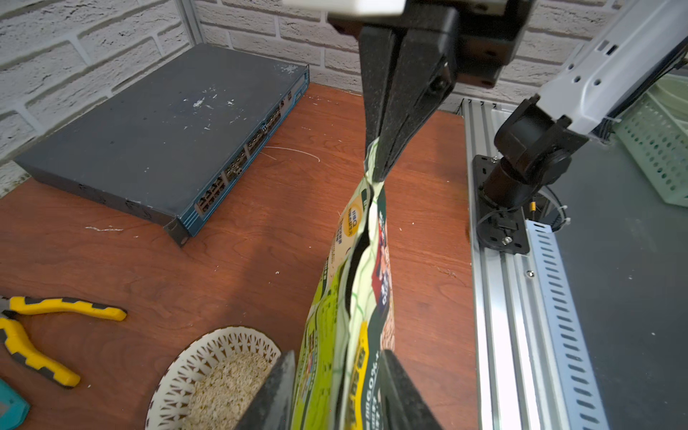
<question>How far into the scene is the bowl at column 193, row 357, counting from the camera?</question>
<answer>23.2 cm</answer>
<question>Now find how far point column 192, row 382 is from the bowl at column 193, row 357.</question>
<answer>2.4 cm</answer>
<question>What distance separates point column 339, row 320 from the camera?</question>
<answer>9.4 cm</answer>
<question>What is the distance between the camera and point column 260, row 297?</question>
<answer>30.9 cm</answer>
